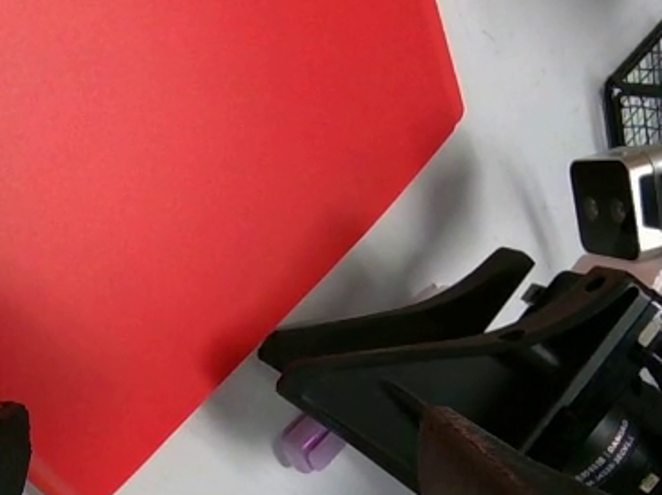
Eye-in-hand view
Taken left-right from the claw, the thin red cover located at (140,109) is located 1.1 in left.
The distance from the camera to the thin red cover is 8.7 in.
